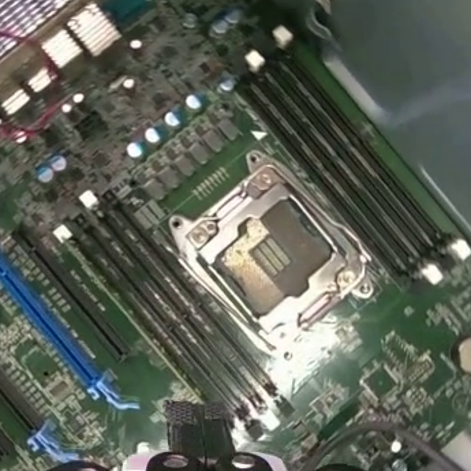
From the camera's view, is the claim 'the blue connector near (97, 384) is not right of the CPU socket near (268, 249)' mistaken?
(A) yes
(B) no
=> B
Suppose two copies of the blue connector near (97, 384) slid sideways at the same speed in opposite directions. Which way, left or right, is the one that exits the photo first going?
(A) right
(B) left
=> B
